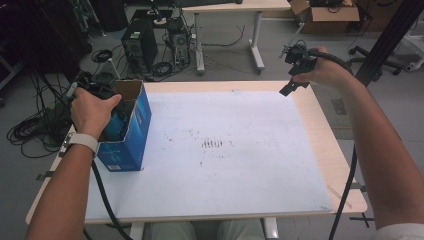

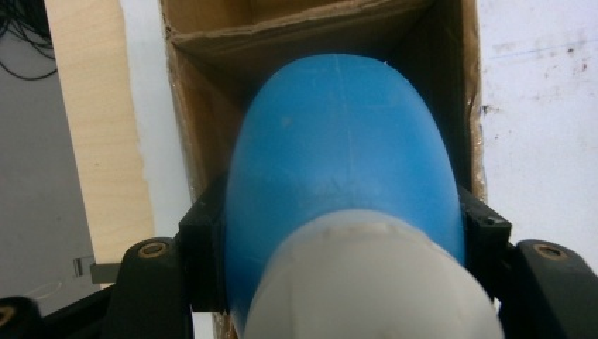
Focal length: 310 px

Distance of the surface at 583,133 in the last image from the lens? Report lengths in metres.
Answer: Its depth is about 0.245 meters.
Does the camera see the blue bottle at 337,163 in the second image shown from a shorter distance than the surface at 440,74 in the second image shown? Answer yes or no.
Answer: yes
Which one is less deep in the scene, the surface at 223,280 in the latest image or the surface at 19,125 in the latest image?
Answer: Should be the surface at 223,280 in the latest image.
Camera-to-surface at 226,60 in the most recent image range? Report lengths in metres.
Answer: 0.124 meters, roughly.
